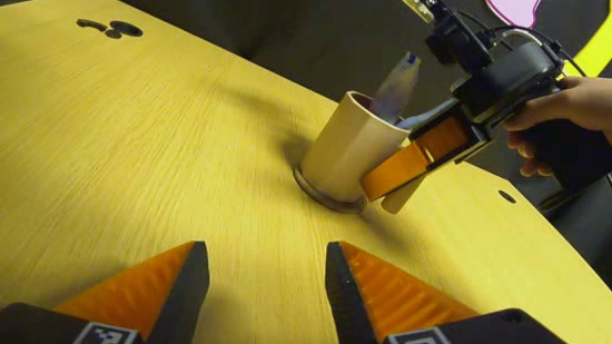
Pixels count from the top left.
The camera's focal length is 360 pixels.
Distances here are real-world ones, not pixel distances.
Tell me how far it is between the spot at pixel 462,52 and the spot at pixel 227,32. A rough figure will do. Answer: 45 cm
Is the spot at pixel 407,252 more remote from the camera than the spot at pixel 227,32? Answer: no
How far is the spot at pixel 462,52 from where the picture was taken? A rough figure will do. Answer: 26 cm
